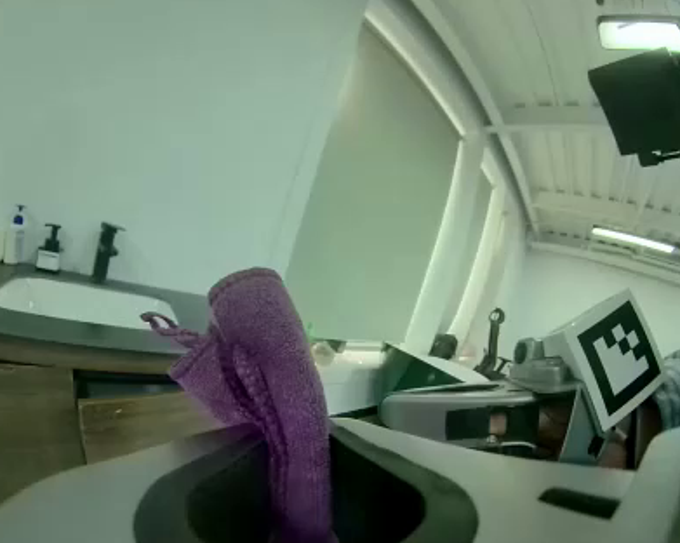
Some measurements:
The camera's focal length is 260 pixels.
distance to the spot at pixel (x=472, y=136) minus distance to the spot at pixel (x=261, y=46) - 1.5 m
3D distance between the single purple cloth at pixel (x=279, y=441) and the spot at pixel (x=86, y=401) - 0.5 m
